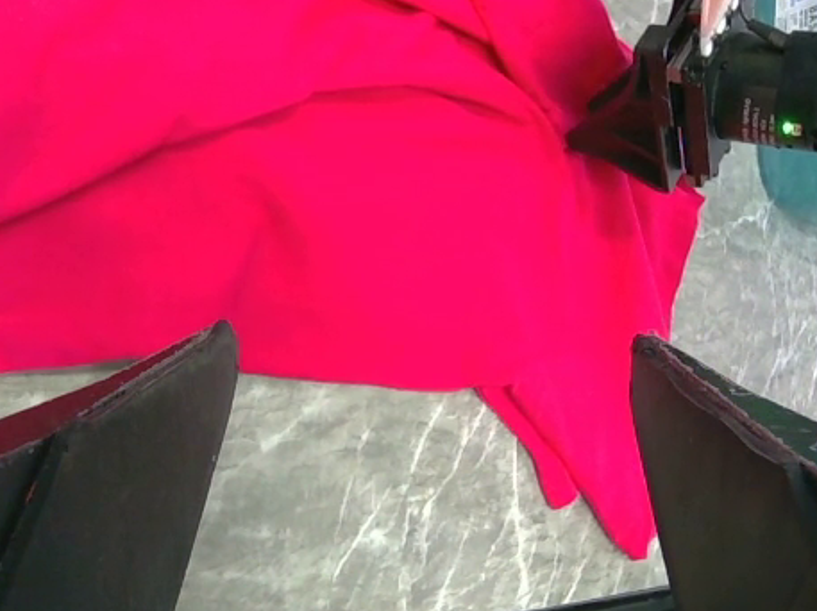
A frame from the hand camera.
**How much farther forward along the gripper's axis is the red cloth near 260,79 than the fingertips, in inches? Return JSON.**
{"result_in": 6.9}

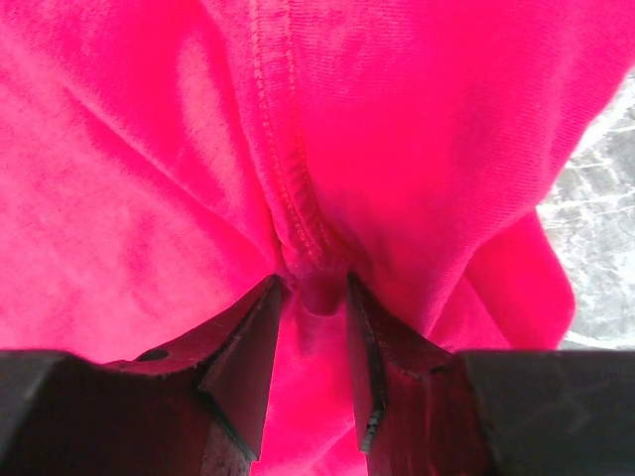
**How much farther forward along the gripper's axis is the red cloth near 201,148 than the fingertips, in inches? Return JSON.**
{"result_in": 0.4}

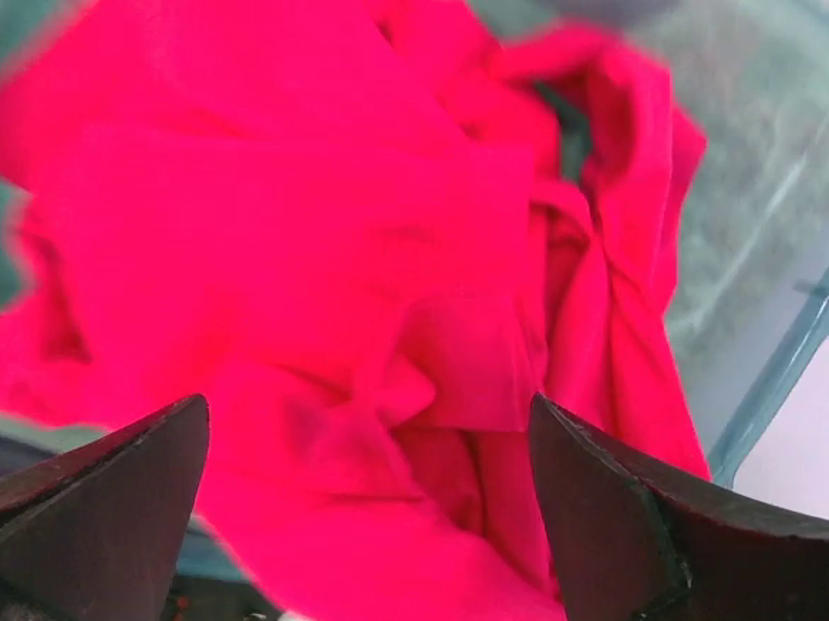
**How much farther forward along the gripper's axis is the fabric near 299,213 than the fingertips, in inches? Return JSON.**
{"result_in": 3.0}

